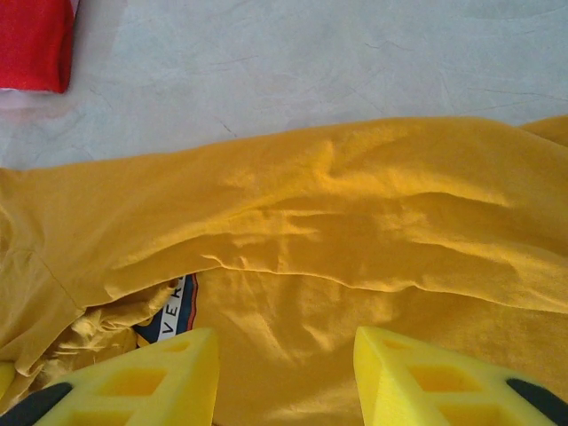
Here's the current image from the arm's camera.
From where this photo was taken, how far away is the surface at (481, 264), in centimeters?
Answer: 18 centimeters
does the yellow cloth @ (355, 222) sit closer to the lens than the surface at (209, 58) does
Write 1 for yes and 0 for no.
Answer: 1
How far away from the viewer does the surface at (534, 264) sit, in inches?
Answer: 7 inches
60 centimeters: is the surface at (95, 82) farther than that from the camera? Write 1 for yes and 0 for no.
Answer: 0
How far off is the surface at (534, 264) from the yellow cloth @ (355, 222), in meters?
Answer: 0.09 meters
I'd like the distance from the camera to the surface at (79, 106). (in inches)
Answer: 15 inches
